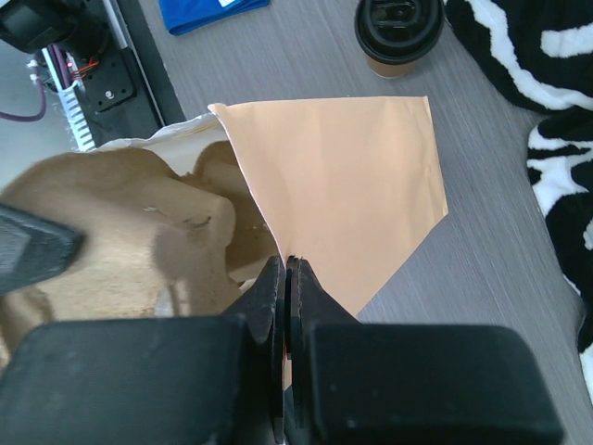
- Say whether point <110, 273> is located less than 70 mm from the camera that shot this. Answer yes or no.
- no
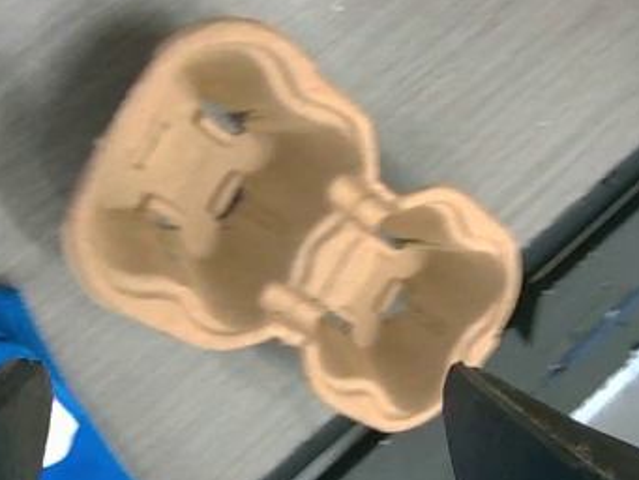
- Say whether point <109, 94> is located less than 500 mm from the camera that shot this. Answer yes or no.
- yes
